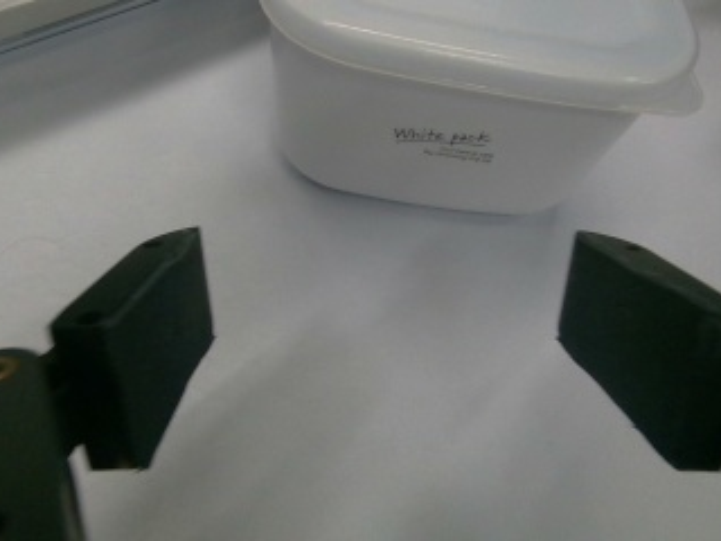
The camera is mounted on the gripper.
### Can the camera see the box right now?
yes

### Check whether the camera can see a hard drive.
no

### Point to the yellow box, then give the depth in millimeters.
not in view

